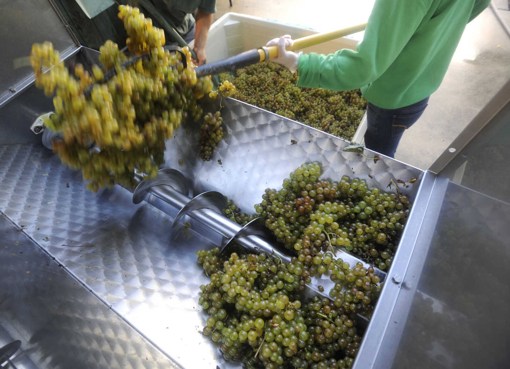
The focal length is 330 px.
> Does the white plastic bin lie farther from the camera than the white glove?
yep
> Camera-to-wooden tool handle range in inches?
46.0 inches
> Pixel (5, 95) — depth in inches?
46.2 inches
